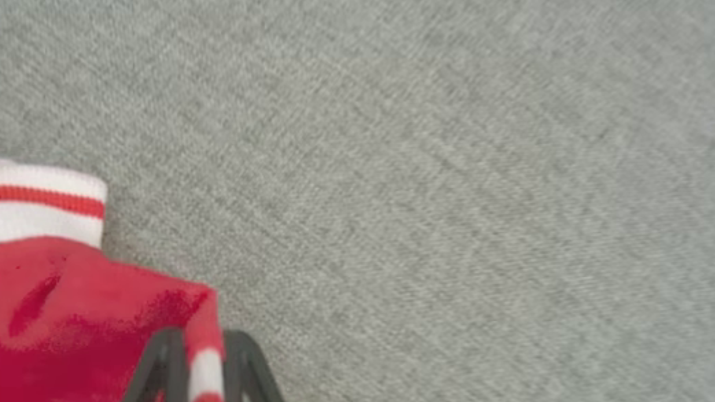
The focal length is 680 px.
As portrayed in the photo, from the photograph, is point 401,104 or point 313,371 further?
point 401,104

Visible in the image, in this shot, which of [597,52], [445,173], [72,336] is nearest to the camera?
[72,336]

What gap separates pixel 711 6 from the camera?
0.630ft

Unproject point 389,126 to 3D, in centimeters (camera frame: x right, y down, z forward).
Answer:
(0.6, -1.5, 15.0)

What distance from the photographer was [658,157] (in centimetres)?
17.2

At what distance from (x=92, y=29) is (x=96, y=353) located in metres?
0.07

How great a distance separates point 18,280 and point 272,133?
5.9 cm

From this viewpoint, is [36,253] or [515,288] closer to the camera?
[36,253]

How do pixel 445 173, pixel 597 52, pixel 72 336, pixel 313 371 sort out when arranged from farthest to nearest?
pixel 597 52 > pixel 445 173 > pixel 313 371 > pixel 72 336

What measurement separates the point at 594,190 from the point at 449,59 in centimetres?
4.2

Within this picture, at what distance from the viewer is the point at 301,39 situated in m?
0.15

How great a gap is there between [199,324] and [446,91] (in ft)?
0.27

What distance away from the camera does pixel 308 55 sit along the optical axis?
0.15 meters

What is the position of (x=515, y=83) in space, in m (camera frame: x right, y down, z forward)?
(0.033, -0.025, 0.164)

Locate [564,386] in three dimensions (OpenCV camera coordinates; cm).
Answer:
(4.1, 3.8, 14.9)

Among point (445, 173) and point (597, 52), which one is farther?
point (597, 52)

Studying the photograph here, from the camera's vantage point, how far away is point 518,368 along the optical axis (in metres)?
0.15

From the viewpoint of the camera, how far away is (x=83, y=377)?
4.20 inches

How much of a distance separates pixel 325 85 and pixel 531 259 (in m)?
0.06

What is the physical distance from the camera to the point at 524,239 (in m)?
0.15

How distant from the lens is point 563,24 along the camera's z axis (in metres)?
0.17

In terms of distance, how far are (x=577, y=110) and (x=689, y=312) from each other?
49 mm

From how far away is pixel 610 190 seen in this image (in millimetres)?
165
